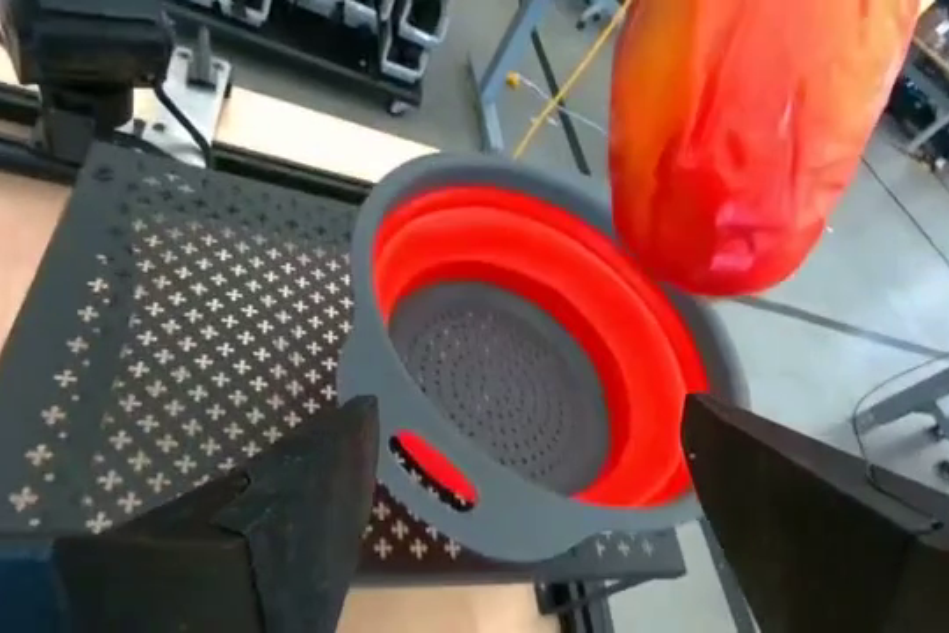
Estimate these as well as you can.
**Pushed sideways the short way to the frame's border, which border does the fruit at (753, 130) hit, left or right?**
right

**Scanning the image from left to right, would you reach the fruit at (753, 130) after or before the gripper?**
after

